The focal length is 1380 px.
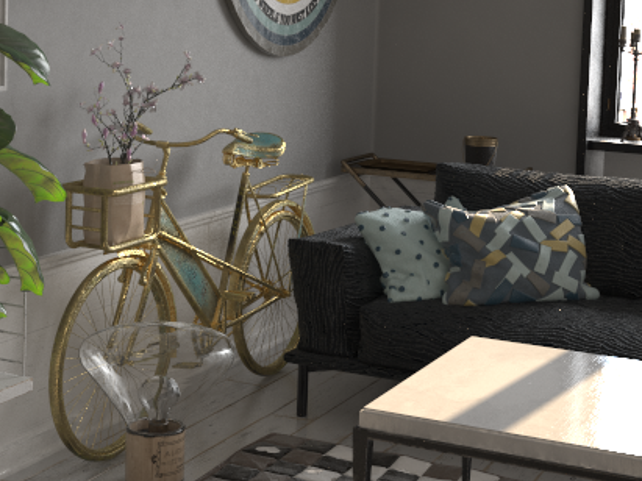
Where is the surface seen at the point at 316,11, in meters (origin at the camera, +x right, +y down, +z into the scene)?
(-0.02, -0.91, 5.42)

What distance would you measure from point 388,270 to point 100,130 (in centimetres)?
110

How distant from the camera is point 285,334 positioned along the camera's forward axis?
218 inches

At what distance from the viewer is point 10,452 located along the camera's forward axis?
158 inches

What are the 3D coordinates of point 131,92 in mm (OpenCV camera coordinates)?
(-544, -425, 3967)

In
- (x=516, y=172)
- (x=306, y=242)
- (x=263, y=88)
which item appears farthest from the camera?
(x=263, y=88)

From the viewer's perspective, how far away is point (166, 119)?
4.58 meters

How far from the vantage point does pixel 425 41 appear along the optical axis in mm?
5963

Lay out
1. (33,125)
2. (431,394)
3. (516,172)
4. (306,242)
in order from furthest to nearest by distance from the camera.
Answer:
(516,172), (306,242), (33,125), (431,394)

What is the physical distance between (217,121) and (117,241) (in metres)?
1.02

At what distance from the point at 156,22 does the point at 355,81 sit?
1.62 m

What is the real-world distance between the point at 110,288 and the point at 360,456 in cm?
126

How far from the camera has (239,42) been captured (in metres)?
4.97

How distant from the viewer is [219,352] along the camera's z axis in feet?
12.5

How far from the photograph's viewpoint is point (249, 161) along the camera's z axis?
471 centimetres

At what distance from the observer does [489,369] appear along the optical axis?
3.36 meters

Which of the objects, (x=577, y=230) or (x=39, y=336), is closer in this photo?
(x=39, y=336)

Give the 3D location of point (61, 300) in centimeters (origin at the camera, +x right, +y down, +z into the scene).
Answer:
(-77, 17, 418)

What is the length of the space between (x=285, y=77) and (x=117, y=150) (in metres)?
1.15

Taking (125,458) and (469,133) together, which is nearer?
(125,458)

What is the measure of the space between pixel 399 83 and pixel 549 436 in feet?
11.0

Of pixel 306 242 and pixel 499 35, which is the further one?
pixel 499 35

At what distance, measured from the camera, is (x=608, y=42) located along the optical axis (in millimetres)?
5817
